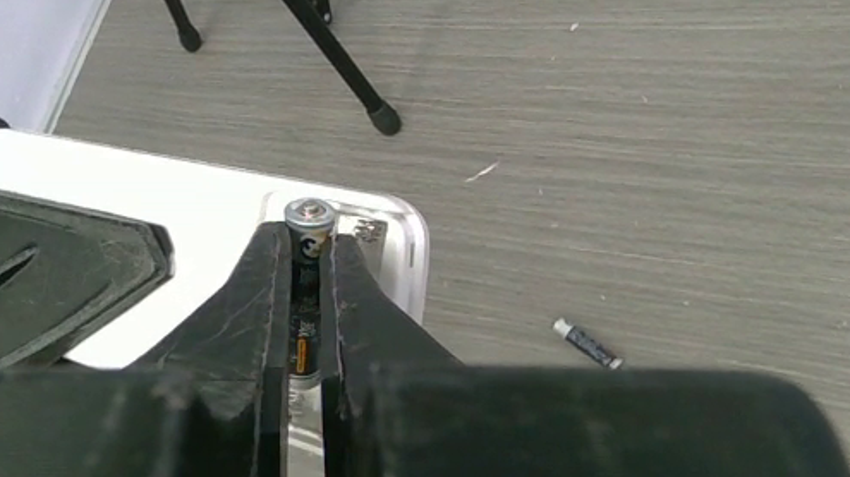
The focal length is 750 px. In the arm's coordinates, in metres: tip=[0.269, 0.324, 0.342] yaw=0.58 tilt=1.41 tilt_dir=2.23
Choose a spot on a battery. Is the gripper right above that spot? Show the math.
Battery: at (311, 215)
Where the gripper would land: (587, 459)
Offset right in the image ~ 0.007 m (measured parallel to the ground, though from here the point appears left of the landing spot)
Offset up in the image ~ 0.001 m
Image right, in the arm's axes = (cos(yaw), sin(yaw)) = (cos(0.58), sin(0.58)) = (0.836, 0.548)
Image up, in the arm's axes = (-sin(yaw), cos(yaw)) = (-0.548, 0.836)
Move = offset right * image right + offset up * image up = 0.007 * (0.836, 0.548) + 0.001 * (-0.548, 0.836) = (0.005, 0.005) m
Goal = tip + move = (0.269, 0.324) + (0.005, 0.005) = (0.274, 0.329) m
Distance to move = sqrt(0.005**2 + 0.005**2) = 0.007 m
Lined up (within 0.02 m)? 0.007 < 0.02, so yes
